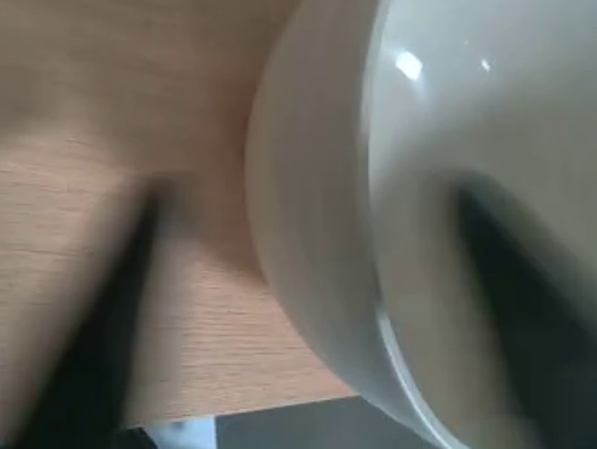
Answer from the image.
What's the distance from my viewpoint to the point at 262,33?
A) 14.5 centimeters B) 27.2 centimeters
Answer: A
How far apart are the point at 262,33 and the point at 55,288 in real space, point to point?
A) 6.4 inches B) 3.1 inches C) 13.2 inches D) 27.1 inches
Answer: B
